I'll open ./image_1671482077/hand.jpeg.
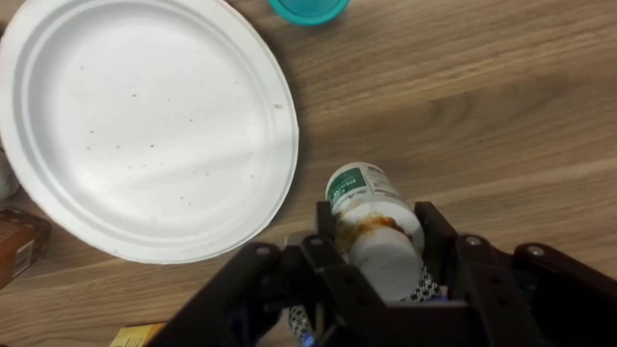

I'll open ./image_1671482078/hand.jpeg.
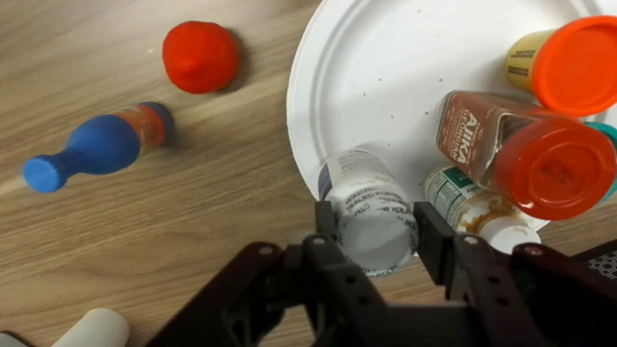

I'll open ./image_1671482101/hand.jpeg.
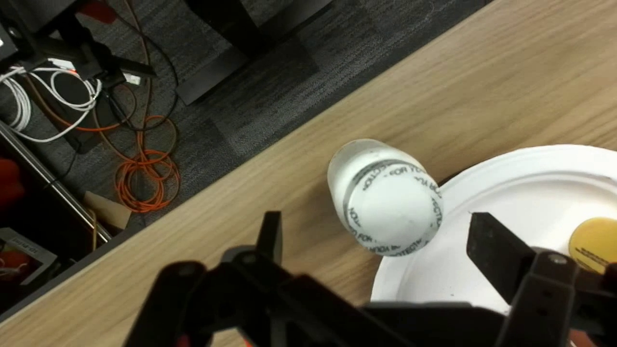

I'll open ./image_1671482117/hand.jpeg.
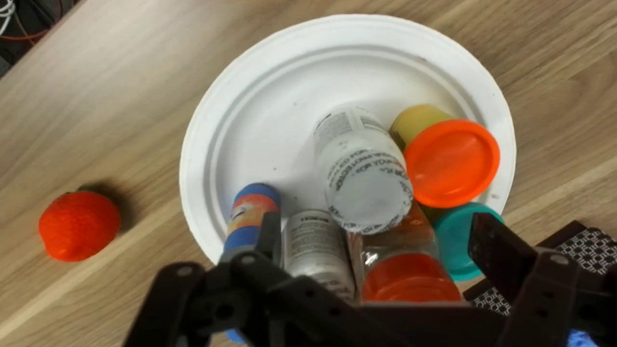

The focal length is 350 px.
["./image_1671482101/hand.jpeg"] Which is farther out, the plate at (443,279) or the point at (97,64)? The point at (97,64) lies farther out.
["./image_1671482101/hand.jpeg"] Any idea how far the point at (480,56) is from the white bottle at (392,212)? The distance is about 131 mm.
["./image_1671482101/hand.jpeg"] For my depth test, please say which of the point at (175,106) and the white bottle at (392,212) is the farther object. My answer is the point at (175,106).
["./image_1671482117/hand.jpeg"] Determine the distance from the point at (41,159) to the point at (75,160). Best guess: 22 mm.
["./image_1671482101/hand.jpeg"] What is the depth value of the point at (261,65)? Maybe 1242 mm.
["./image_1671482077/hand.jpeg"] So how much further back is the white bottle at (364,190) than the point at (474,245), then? 44 mm behind.
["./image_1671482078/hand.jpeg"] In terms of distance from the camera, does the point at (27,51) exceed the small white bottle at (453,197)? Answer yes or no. yes
